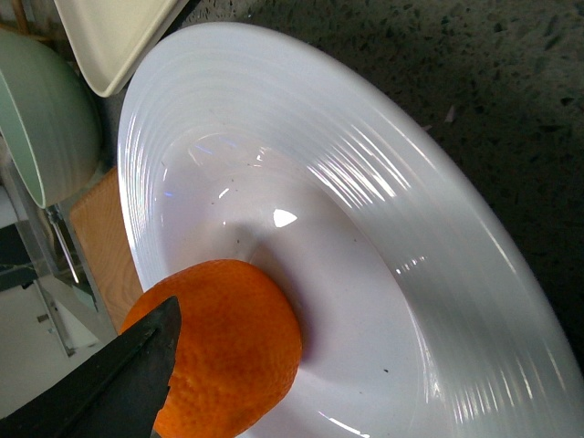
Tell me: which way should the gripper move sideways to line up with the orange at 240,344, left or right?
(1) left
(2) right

1

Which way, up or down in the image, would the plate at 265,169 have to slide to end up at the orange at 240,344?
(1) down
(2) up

1

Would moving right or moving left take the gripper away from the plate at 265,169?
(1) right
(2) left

1

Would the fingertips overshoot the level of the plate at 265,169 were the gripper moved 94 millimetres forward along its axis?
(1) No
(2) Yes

2

